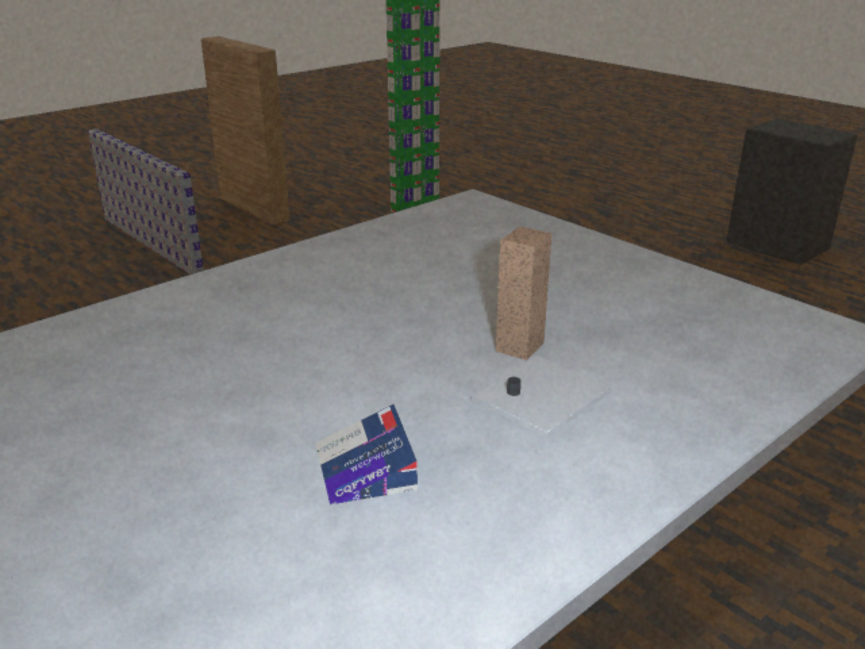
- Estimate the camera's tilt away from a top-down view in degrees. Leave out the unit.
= 62
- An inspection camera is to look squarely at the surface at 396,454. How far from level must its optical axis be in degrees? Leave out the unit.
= 68
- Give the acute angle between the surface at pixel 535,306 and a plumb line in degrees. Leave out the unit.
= 0
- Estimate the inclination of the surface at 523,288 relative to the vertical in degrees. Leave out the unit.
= 1
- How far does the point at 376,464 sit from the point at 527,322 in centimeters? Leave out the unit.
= 28.5
